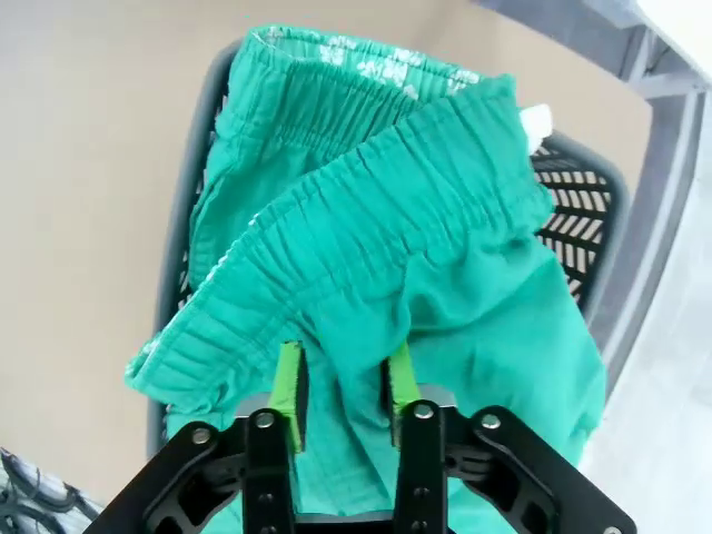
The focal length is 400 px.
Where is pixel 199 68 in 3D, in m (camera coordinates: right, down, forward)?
(-0.119, -0.160, 0.266)

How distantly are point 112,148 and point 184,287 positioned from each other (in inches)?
7.09

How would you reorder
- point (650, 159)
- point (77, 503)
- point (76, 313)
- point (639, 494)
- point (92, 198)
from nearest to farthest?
1. point (92, 198)
2. point (76, 313)
3. point (77, 503)
4. point (639, 494)
5. point (650, 159)

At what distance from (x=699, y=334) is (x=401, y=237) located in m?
1.427

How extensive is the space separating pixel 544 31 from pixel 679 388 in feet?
4.170

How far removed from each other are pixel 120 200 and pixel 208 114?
0.178 m

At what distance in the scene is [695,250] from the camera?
1.081 m

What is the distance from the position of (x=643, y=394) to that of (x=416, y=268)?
4.937 ft

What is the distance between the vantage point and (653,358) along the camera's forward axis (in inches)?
45.78

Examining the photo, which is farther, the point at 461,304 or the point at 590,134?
the point at 590,134

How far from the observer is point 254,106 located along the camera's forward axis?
14.1cm

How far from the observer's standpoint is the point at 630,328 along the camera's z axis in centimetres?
131.0

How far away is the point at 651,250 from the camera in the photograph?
1265 millimetres

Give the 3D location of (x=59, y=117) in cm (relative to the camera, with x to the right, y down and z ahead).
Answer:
(-25.6, -14.0, 26.5)

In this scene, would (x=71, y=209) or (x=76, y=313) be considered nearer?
(x=71, y=209)

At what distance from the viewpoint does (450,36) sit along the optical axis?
0.268 meters

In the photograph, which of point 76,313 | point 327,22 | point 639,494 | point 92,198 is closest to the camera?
point 327,22

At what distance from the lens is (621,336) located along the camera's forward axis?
1.334m

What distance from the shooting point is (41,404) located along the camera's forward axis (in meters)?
0.334

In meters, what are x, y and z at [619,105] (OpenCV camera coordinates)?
(0.236, -0.155, 0.286)

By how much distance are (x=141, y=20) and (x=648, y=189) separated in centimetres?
159.7

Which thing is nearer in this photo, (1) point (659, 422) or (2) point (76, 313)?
(2) point (76, 313)

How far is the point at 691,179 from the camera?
1.145 m
